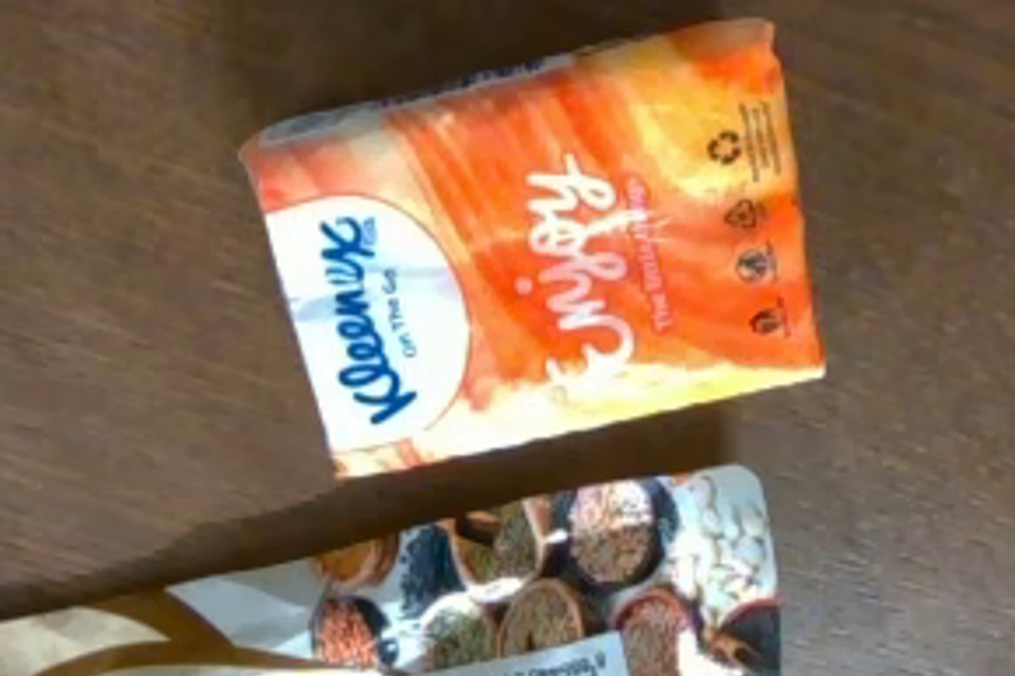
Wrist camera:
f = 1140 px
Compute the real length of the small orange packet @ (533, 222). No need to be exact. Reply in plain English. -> It's about 7 centimeters long.
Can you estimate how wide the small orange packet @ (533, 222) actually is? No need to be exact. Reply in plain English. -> About 5 centimeters.
